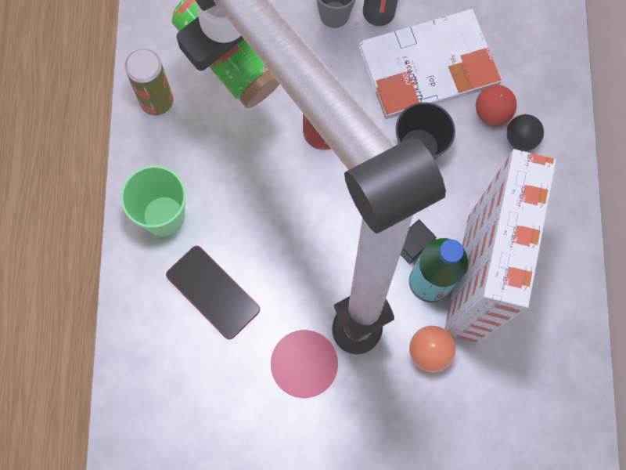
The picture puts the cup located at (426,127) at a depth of five feet.
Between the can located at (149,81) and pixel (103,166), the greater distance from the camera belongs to pixel (103,166).
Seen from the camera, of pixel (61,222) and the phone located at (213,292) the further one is pixel (61,222).
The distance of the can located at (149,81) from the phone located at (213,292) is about one foot.
